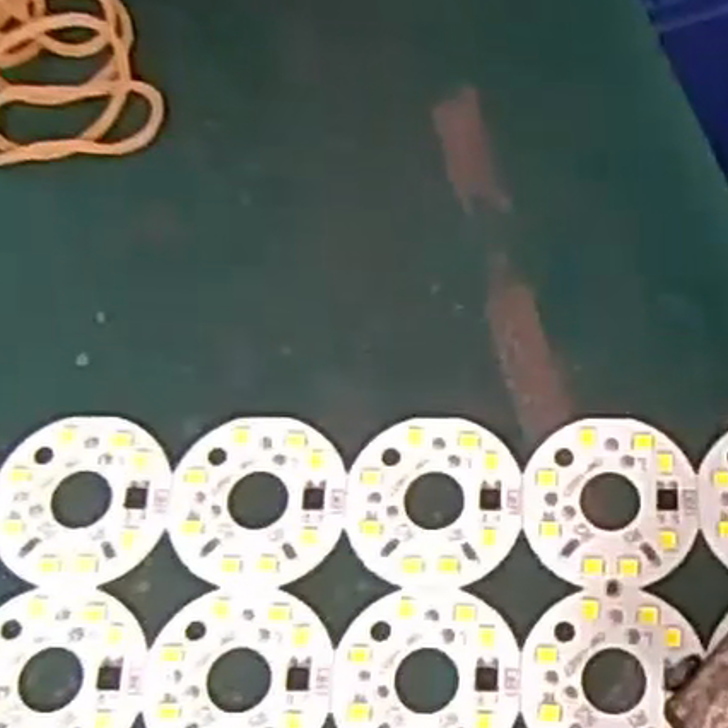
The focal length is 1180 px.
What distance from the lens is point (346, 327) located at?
22.4cm

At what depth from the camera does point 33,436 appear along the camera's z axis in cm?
22.3

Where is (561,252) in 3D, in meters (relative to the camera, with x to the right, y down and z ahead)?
(0.038, -0.022, 0.225)

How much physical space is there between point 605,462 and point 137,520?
8.2cm

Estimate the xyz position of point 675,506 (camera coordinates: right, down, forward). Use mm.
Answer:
(54, 25, 201)

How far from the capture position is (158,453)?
218mm

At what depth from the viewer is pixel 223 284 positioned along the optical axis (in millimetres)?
231

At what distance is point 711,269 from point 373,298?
2.55 inches

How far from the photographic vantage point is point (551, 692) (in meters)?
0.19

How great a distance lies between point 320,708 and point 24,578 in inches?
2.21

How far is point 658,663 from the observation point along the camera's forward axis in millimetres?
190

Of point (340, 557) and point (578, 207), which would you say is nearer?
point (340, 557)

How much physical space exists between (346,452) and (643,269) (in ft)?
0.22

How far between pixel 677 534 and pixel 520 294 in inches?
2.15

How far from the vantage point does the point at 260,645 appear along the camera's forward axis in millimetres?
202

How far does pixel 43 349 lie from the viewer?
0.759 feet

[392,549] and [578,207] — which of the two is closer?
[392,549]

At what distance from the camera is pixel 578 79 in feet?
0.79

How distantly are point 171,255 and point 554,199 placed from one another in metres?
0.07

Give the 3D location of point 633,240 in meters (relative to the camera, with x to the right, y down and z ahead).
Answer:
(0.052, -0.024, 0.224)
